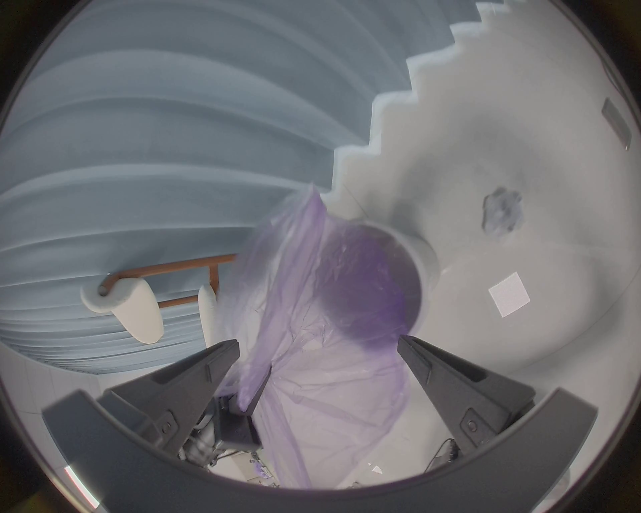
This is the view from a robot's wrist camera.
<question>Tell me the distance between the camera and the spot at (x=342, y=168). I need it in cm. Leave out the unit.</question>
<answer>54.5</answer>
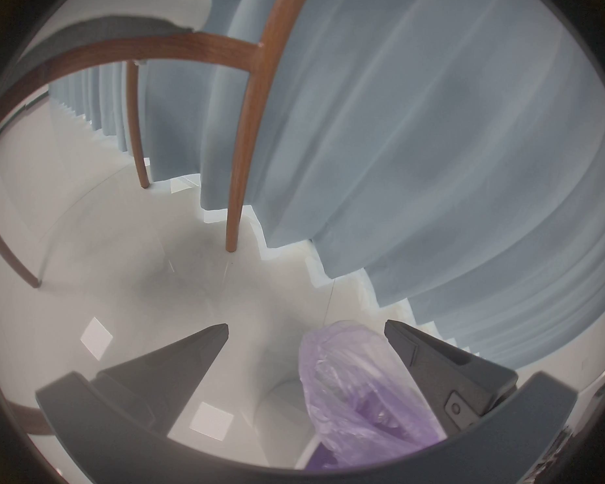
<question>Tell me the distance between the camera and the spot at (x=281, y=234). I need it in cm. Leave out the unit.</question>
<answer>37.8</answer>
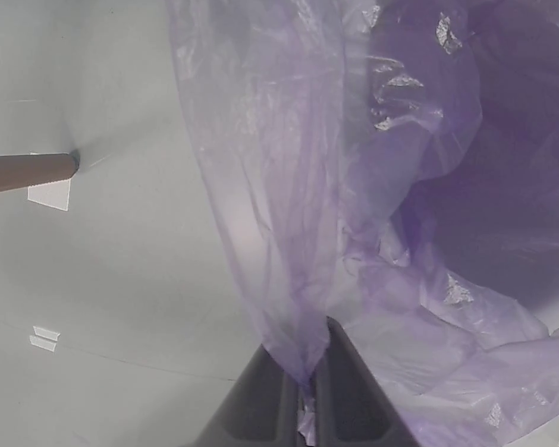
<question>Tell me the distance between the camera and the spot at (x=190, y=235). I need it in cm. Leave out the unit.</question>
<answer>33.5</answer>
